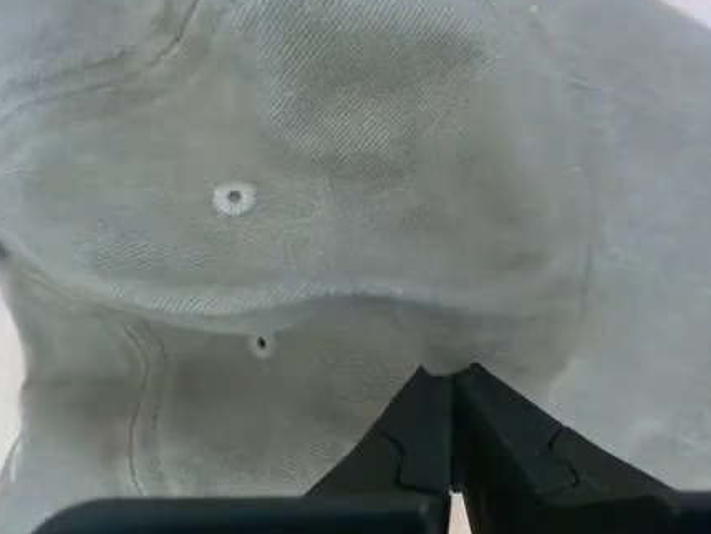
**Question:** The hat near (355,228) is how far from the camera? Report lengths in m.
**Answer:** Roughly 0.116 m

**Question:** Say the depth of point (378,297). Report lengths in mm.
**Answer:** Roughly 117 mm

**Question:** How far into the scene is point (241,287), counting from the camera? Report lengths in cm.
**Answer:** Roughly 11.6 cm

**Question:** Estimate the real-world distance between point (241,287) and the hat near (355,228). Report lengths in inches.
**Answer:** Roughly 1.1 in

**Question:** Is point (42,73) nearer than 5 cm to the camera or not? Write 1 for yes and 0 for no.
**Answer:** 0

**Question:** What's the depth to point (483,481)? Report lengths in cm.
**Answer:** Roughly 7.9 cm

